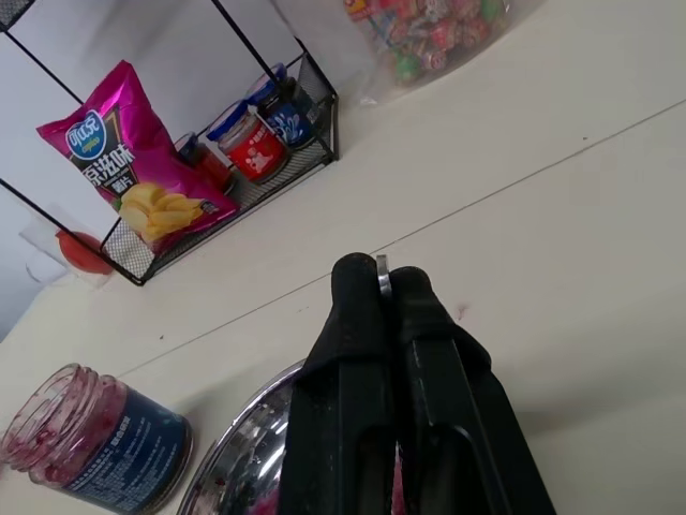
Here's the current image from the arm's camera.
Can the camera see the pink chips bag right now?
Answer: yes
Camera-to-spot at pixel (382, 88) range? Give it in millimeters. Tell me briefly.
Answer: Somewhere near 450 millimetres.
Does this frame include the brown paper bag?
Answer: no
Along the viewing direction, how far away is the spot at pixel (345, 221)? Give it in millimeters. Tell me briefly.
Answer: It's roughly 330 millimetres from the lens.
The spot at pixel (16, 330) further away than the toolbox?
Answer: I can't spot any toolbox.
